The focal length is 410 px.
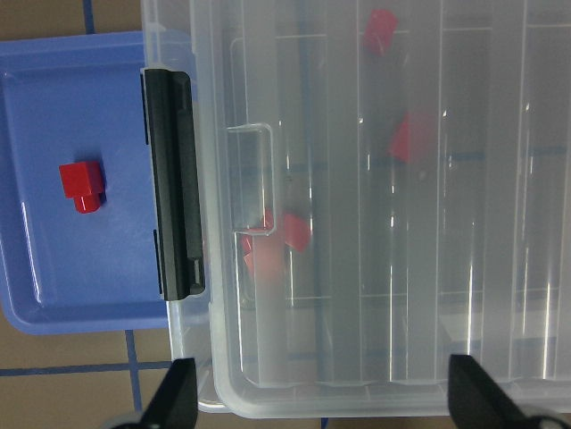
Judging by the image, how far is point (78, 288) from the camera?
0.510 meters

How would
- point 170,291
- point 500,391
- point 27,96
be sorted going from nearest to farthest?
point 500,391 < point 170,291 < point 27,96

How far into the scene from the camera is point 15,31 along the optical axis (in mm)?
466

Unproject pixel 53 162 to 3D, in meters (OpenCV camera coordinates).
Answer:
(-0.276, -0.064, 0.488)

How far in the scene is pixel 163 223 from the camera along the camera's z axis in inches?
12.45

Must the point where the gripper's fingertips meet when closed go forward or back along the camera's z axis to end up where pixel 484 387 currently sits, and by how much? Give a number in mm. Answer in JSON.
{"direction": "back", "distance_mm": 39}

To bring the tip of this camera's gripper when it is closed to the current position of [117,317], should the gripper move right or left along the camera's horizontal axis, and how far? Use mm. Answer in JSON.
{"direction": "left", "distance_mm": 218}

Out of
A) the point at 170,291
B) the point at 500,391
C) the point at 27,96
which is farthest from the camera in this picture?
the point at 27,96

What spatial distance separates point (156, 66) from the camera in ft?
0.998

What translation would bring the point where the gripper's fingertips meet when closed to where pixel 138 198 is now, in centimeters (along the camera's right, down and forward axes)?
(-19.0, -7.8, 33.3)

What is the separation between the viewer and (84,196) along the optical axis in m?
0.470

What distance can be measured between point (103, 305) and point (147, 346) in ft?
0.245

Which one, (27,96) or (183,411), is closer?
(183,411)

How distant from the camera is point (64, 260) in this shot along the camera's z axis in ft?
1.658

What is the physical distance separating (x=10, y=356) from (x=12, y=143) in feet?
0.882

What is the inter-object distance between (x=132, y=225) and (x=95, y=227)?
0.146 ft

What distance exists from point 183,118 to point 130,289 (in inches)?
11.02

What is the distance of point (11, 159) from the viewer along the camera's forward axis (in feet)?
1.588

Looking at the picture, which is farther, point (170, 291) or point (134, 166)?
point (134, 166)

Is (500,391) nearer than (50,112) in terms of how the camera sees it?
Yes

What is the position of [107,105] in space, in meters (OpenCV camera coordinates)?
(-0.208, -0.127, 0.478)

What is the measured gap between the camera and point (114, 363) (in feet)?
1.724

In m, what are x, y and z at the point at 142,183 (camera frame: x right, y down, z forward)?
(-0.173, -0.039, 0.491)

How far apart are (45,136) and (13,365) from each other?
29.5 centimetres

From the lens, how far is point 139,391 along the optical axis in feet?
1.746

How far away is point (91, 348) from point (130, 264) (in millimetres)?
122

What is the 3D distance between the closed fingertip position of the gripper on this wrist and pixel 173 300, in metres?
0.190
